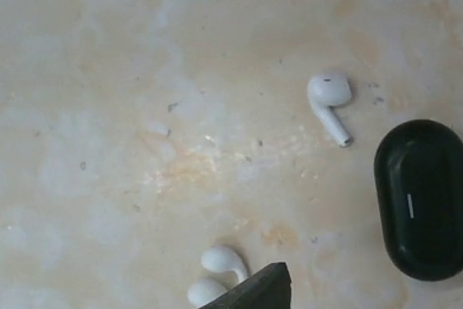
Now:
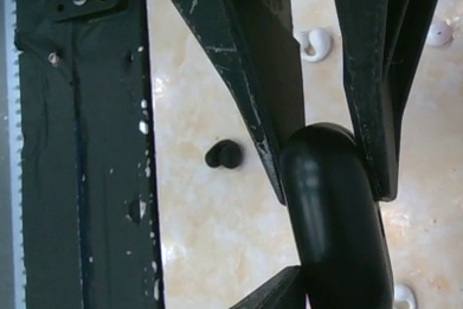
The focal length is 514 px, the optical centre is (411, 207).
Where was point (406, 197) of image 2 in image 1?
[211, 110]
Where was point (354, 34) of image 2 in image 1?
moved
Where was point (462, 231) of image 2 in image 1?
[304, 154]
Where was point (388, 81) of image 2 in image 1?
moved
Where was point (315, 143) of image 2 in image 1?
moved
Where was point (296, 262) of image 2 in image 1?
[42, 234]
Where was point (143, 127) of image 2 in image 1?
out of view
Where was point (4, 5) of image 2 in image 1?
out of view
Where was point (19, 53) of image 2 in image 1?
out of view
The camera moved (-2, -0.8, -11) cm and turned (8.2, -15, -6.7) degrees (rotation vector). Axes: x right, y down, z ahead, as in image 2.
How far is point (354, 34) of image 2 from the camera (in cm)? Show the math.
In image 1: it moved, so can't triangulate
Estimated depth: about 13.0 cm
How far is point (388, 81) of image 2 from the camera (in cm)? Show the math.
In image 1: it moved, so can't triangulate
Estimated depth: about 14.5 cm
